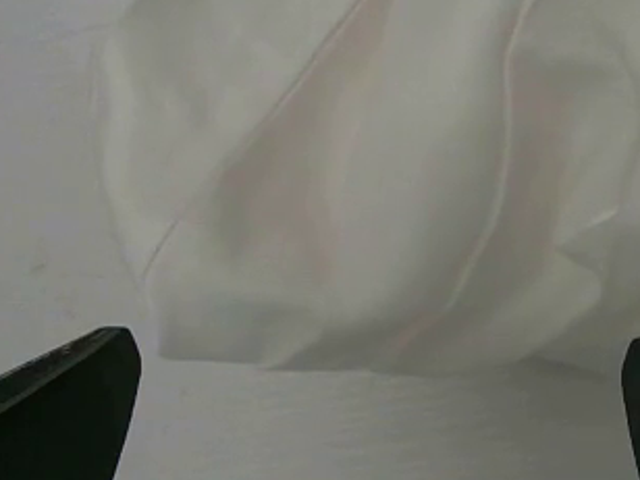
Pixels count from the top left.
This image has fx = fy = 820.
> Q: distance between the surface at (52, 312) and the wrinkled clothing @ (537, 67)?
22 cm
